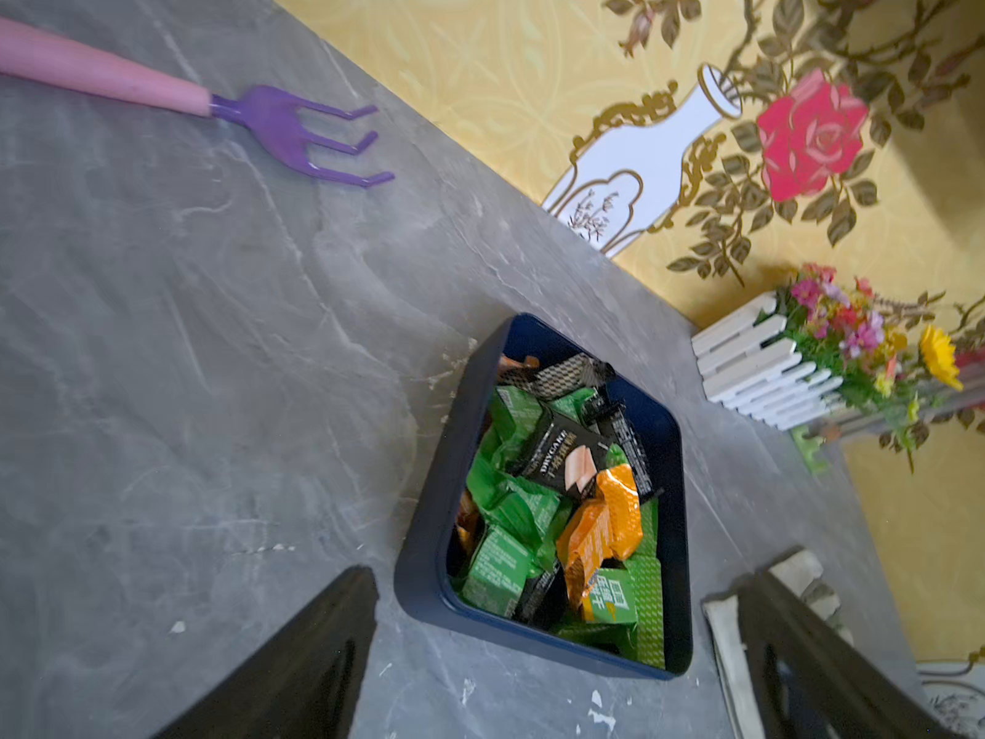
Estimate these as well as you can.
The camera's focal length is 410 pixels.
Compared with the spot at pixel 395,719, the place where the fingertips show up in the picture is higher.
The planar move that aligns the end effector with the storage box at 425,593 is 0.061 m left and 0.099 m down.
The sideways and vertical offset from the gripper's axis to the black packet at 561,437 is 0.007 m right and 0.070 m down.
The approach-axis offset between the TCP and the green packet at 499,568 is 0.096 m.
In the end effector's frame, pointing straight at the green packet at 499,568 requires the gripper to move down.
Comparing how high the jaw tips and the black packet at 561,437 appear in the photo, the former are lower.
